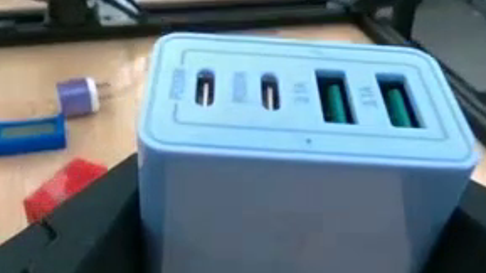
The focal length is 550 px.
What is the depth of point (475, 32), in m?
2.884
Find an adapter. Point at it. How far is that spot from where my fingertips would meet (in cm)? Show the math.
Where the fingertips would meet: pixel (271, 175), depth: about 10.9 cm
Adapter: pixel (306, 150), depth: about 7.0 cm
Ahead = object depth - fingertip depth = 7.0 - 10.9 = -3.9 cm
Right of the fingertips: about 0.1 cm
Down from the fingertips: about -1.0 cm
Straight-line distance = sqrt(ahead^2 + right^2 + down^2) = sqrt((-3.9)^2 + 0.1^2 + (-1.0)^2) = 4.0 cm
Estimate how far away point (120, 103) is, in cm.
53.6
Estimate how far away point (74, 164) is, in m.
0.406
